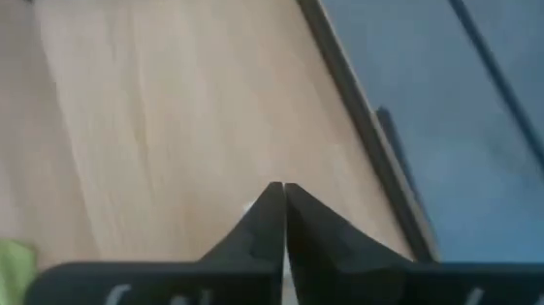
Depth reading at pixel x=353, y=138?
A: 155.5 cm B: 23.1 cm C: 43.6 cm D: 82.4 cm
Answer:
C
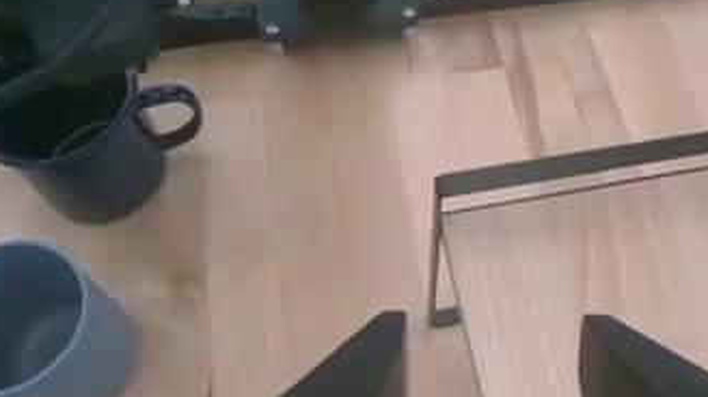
Depth reading at pixel x=415, y=318?
A: 14.3 cm B: 25.6 cm C: 45.8 cm
Answer:
C
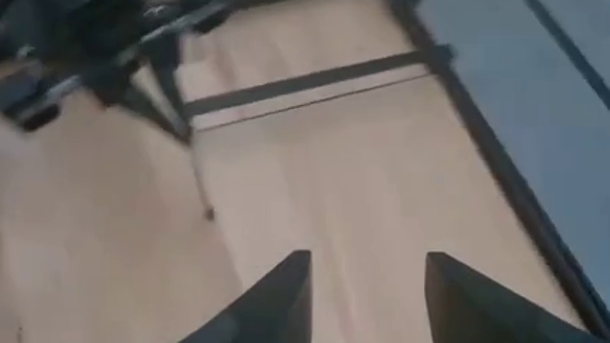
Depth reading at pixel x=251, y=175?
A: 16.2 cm B: 9.4 cm C: 27.7 cm D: 47.6 cm
Answer:
D
